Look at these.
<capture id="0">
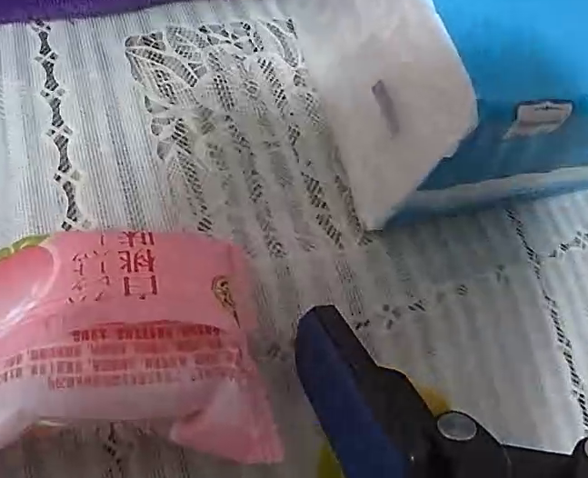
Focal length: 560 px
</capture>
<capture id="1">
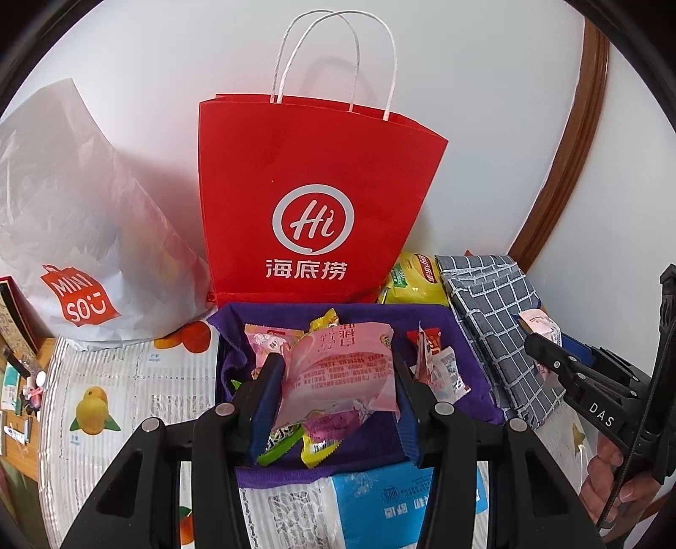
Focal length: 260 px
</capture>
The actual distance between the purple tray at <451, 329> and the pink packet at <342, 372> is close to 32 centimeters.
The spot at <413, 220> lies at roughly 27 centimeters from the camera.
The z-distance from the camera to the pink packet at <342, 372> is 10 centimeters.
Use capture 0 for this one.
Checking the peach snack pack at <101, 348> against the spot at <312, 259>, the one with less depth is the peach snack pack at <101, 348>.
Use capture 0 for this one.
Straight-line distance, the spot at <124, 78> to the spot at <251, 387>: 9 centimeters.
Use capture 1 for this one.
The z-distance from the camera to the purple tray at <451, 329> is 36 centimeters.
